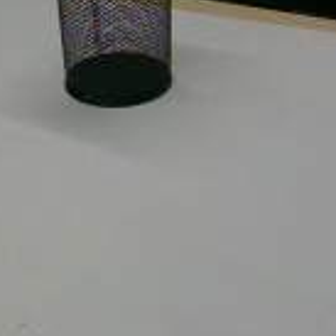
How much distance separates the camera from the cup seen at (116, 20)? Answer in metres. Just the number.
0.341

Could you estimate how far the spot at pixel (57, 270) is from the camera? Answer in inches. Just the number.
9.9

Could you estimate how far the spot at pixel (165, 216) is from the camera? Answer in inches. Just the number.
11.2

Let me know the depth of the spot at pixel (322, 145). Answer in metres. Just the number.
0.338

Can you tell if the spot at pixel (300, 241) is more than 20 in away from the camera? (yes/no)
No.

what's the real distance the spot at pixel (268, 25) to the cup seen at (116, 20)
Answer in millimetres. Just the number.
210

